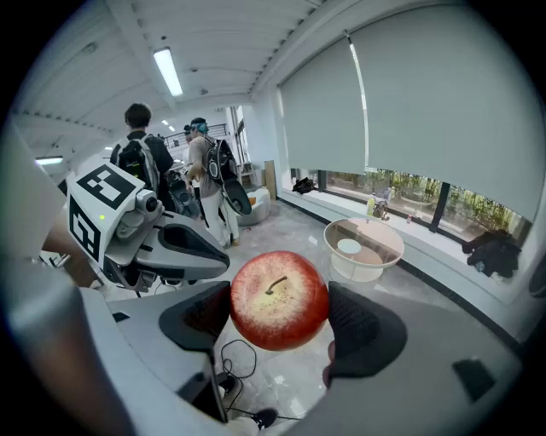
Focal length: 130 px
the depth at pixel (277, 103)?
About 7.4 ft.
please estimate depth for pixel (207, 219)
About 5.4 ft.
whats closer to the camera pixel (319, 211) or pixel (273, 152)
Pixel (319, 211).
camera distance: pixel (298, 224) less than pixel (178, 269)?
No.
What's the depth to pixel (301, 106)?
About 6.0 ft.
